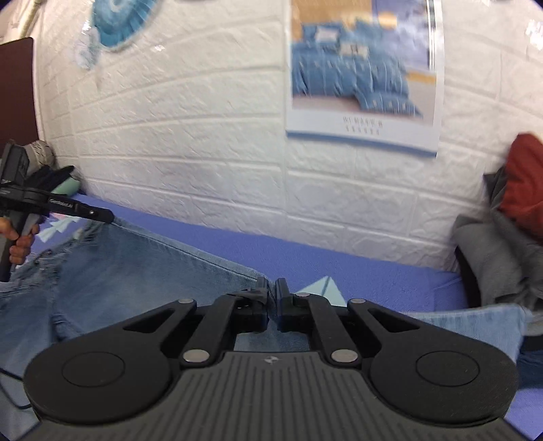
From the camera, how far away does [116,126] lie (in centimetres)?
47.6

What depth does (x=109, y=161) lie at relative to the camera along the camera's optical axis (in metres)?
0.544

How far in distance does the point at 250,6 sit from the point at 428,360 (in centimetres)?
39.9

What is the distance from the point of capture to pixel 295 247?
0.364m

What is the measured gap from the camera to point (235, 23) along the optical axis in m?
0.278

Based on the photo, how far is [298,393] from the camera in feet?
0.142

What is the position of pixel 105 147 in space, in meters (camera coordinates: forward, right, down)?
(0.528, -0.427, -0.187)

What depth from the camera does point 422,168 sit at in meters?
0.280

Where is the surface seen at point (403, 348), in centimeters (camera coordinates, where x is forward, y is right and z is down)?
(5.4, 3.6, 3.5)

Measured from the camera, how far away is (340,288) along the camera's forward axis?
283 mm

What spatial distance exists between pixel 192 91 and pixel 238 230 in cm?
26.1

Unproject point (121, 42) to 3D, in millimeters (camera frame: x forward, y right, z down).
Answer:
(356, -311, -370)

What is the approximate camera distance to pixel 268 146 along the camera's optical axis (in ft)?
1.178

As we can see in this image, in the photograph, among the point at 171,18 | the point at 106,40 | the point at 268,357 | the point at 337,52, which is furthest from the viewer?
the point at 106,40

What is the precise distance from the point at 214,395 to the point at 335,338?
3.7 cm

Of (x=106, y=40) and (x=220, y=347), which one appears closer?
(x=220, y=347)

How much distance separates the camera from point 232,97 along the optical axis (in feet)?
1.121

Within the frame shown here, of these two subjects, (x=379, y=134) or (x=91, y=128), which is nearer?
(x=379, y=134)

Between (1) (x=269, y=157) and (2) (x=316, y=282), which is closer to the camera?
(2) (x=316, y=282)

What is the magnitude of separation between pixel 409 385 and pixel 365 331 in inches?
1.14

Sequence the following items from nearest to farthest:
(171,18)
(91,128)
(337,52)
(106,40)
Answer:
(337,52) < (171,18) < (106,40) < (91,128)

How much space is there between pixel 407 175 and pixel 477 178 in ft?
0.348

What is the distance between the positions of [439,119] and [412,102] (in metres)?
0.040
